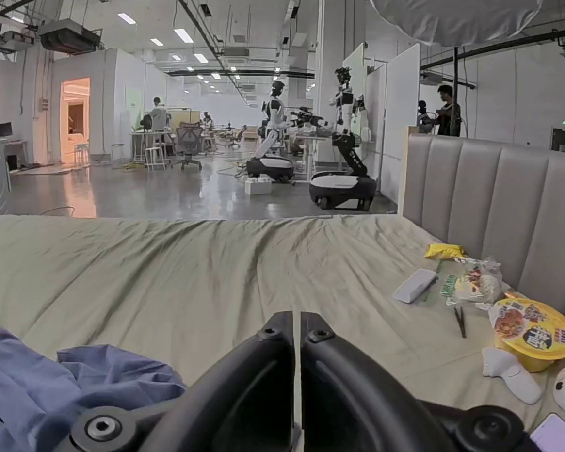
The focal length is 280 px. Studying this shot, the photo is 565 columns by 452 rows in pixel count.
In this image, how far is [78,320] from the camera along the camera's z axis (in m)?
0.426

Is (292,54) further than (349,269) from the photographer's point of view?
Yes

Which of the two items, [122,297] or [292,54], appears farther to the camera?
[292,54]

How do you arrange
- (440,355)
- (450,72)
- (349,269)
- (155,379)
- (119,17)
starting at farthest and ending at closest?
(450,72) > (119,17) > (349,269) > (440,355) > (155,379)

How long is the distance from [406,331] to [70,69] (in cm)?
864.8

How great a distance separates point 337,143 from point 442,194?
7.061 feet

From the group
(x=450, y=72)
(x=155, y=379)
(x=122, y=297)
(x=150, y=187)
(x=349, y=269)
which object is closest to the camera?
(x=155, y=379)

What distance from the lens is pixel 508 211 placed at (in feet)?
1.751

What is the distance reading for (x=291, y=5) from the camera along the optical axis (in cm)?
540.2

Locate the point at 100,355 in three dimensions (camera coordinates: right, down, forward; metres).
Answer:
(-0.299, 0.220, 0.363)

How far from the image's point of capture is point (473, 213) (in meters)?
0.668

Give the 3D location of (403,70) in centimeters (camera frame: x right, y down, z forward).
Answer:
(130.7, -166.8, 246.8)

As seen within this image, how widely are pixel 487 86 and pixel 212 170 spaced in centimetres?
769.6

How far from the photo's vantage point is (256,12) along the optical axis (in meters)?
5.862

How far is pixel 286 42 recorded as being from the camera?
635.1 cm

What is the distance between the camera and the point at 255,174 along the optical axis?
3993 millimetres

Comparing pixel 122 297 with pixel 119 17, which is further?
pixel 119 17

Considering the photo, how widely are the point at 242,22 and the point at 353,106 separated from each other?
595.1cm

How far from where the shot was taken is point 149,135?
5.506 m

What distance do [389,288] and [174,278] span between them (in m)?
0.500

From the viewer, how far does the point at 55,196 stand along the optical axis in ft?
10.779

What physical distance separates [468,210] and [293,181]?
3.579 m

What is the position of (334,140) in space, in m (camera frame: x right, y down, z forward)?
(0.553, -0.911, 2.805)
